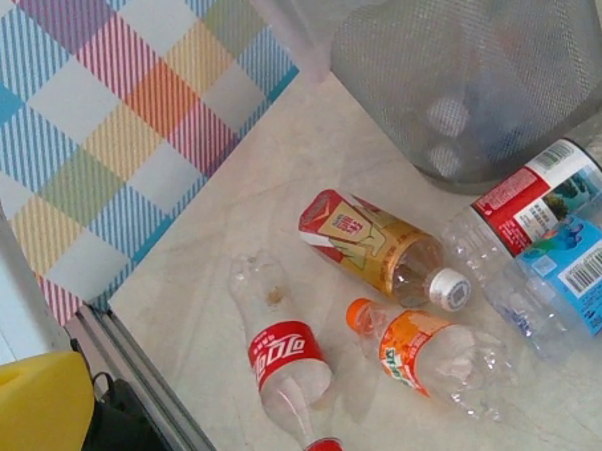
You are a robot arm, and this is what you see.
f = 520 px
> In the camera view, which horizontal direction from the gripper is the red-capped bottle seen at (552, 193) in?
right
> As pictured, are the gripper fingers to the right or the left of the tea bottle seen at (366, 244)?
left
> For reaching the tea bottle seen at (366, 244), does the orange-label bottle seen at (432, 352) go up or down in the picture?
up
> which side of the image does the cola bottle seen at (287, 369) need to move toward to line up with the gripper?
right
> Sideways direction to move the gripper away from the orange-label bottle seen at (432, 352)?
left
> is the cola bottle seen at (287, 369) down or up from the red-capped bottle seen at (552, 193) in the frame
down
